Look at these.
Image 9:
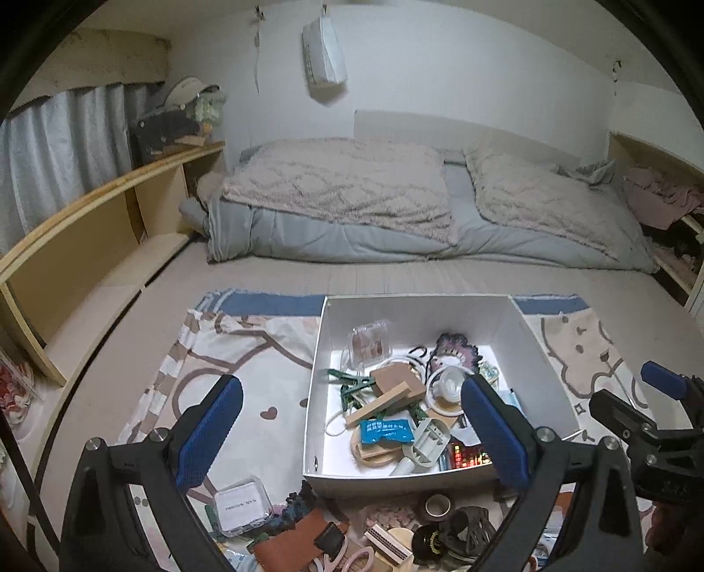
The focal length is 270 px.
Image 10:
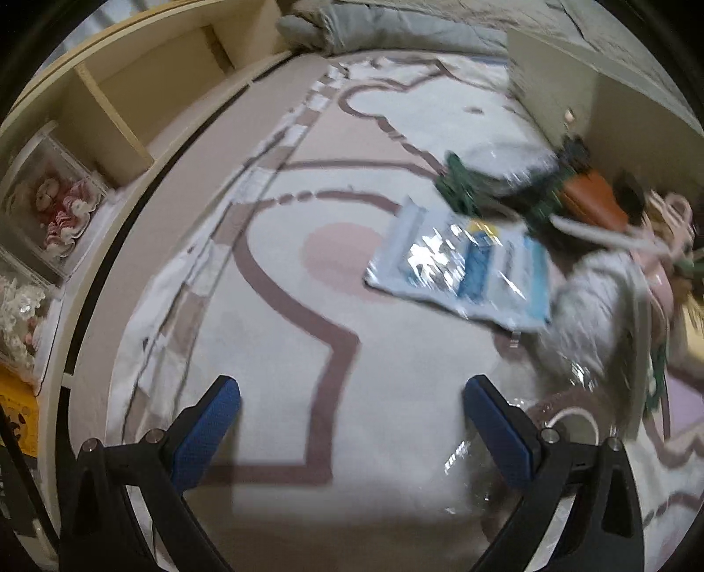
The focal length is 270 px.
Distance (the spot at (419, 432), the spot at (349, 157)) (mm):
190
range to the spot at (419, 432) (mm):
98
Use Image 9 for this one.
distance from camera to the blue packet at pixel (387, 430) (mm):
289
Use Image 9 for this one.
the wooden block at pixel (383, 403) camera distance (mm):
324
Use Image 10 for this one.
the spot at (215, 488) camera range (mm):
93
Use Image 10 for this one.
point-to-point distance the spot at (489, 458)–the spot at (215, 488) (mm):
123
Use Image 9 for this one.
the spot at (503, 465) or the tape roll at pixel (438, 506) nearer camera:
spot at (503, 465)
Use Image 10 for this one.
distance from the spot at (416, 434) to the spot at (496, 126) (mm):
287
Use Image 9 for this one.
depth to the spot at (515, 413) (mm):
74
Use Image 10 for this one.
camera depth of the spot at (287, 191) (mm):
174
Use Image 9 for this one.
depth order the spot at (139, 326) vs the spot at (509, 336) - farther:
spot at (139, 326)
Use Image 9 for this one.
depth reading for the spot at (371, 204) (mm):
702
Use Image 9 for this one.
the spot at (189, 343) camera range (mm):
413
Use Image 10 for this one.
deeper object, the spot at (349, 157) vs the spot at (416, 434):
spot at (349, 157)
